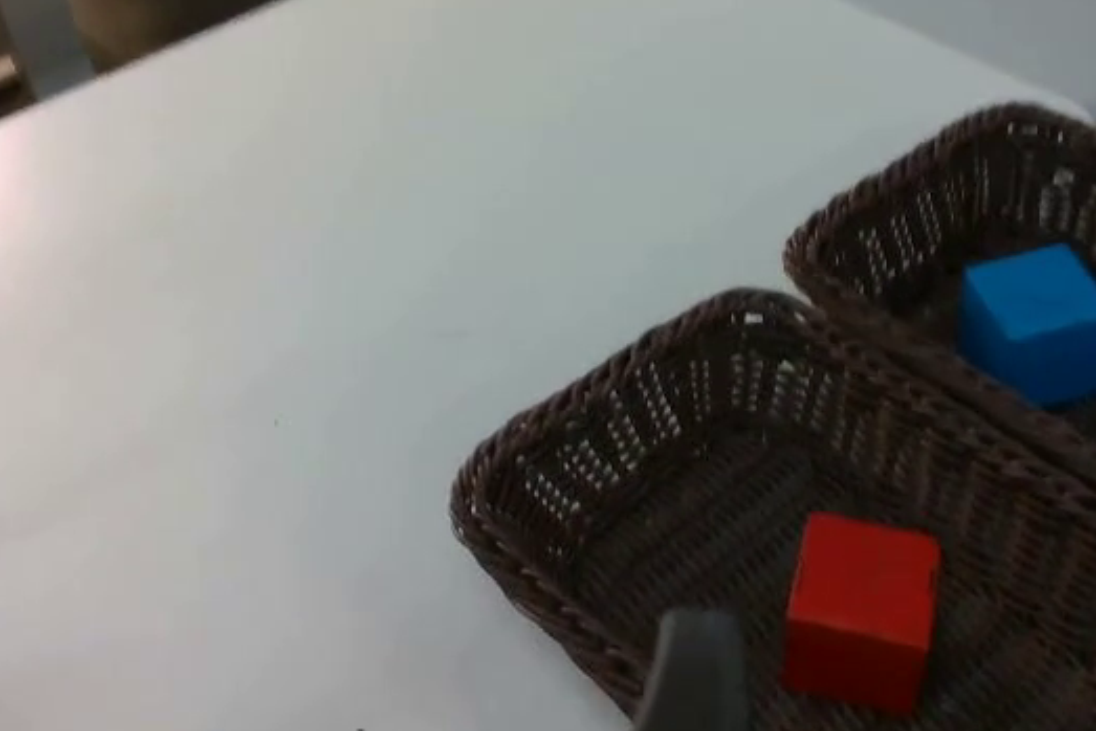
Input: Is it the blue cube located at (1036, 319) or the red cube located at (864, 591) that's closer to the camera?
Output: The red cube
